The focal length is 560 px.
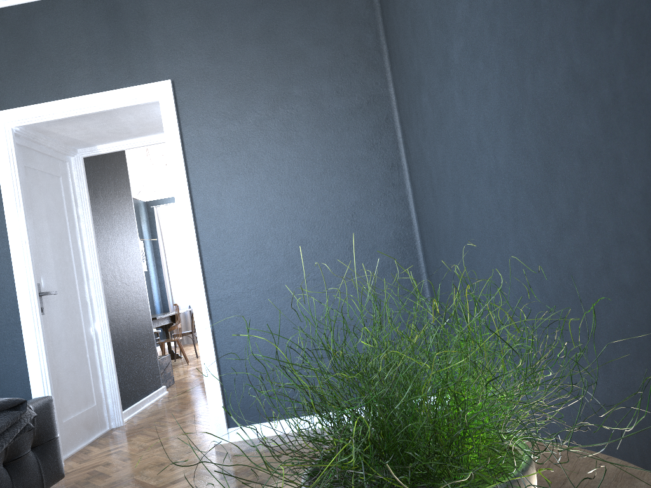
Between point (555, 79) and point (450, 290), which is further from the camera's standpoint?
point (450, 290)

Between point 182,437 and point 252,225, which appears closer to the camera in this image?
point 252,225

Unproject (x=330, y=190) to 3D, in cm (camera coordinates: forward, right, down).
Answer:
(349, 3, -39)

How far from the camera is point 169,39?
11.7 ft

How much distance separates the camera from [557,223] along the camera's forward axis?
1.21m

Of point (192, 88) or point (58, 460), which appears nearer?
point (58, 460)

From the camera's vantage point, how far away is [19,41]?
3.60 metres

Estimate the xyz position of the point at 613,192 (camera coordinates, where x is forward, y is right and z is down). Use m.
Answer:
(0.94, 0.48, -0.10)

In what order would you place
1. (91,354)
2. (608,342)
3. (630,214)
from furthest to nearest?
(91,354), (608,342), (630,214)

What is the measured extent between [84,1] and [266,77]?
1.27m

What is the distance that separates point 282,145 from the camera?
3.51 metres

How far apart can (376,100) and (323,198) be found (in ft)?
2.27

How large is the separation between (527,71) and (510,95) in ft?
0.46

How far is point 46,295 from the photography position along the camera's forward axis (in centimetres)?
384

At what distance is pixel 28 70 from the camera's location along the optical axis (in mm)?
3594

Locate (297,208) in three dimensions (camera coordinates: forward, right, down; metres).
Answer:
(3.49, -0.18, -0.27)

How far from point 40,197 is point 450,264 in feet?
9.77

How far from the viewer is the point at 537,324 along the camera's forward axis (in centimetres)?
147

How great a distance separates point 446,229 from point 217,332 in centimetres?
166

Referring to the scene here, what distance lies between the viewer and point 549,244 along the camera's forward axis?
1281 millimetres

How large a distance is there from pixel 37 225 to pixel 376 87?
8.14 ft

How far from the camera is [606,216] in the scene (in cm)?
98

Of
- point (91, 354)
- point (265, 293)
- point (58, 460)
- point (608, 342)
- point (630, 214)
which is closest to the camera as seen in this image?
point (630, 214)
